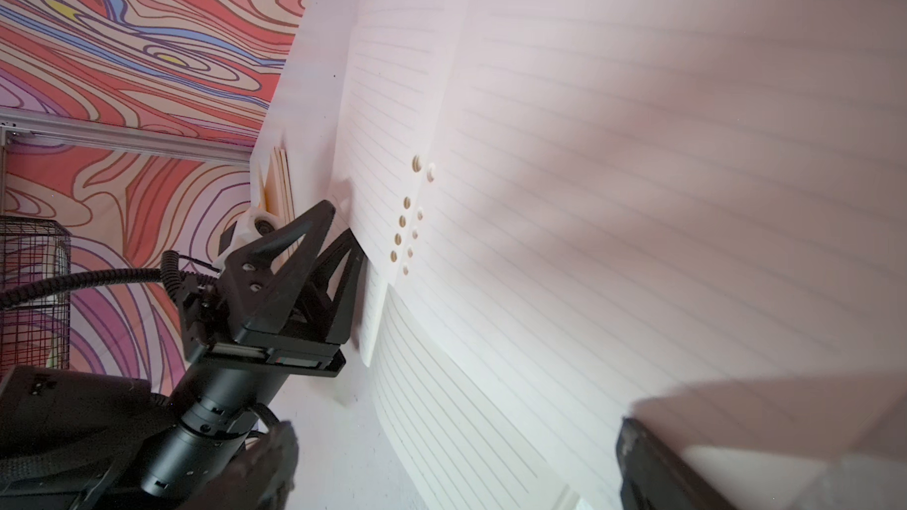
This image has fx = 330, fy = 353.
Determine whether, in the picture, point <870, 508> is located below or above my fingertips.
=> Below.
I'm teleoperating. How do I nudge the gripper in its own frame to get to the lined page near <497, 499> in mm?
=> Right 14 millimeters, then down 62 millimeters, then forward 19 millimeters.
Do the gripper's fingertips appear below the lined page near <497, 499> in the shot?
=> No.
